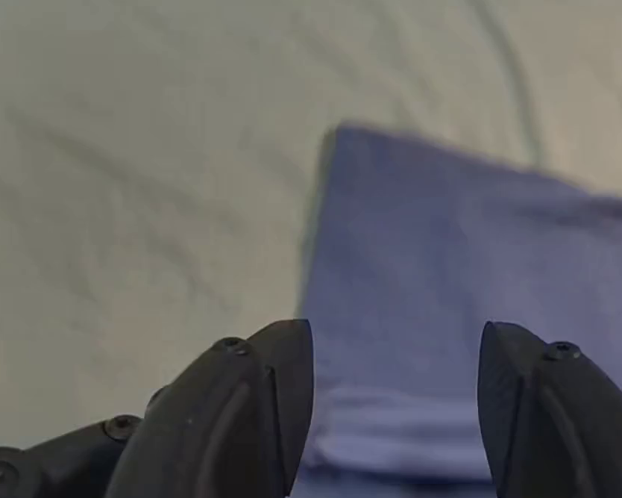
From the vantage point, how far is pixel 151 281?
0.822 feet

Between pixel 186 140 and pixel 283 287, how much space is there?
0.439ft

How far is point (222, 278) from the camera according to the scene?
0.839 feet

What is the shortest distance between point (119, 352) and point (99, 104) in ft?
0.659

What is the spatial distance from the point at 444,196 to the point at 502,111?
0.130m

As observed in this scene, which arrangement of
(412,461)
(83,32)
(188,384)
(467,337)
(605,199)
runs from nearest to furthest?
(188,384)
(412,461)
(467,337)
(605,199)
(83,32)

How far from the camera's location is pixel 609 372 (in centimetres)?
23.5

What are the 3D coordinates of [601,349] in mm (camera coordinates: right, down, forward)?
(193, 81, 243)

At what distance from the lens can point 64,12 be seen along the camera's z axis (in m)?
0.370

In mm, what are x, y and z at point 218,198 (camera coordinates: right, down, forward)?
(-63, -32, 281)

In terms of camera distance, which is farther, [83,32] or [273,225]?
[83,32]

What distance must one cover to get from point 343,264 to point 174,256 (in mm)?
105

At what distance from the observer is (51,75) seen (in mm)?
323

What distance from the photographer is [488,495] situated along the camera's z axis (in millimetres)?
202

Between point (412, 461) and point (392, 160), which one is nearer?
point (412, 461)

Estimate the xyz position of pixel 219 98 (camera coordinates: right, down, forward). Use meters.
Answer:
(-0.077, -0.117, 0.324)

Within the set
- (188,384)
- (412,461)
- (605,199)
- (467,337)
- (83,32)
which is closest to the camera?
(188,384)

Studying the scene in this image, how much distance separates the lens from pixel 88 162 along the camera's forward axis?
285 mm

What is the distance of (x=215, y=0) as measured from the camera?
393 mm

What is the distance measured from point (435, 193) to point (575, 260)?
12.0 centimetres

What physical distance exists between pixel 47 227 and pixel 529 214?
349mm

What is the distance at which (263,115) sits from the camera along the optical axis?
1.048 feet
